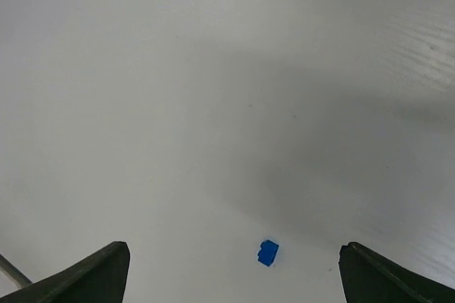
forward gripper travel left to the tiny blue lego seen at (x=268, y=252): 2.5 inches
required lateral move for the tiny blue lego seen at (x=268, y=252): right
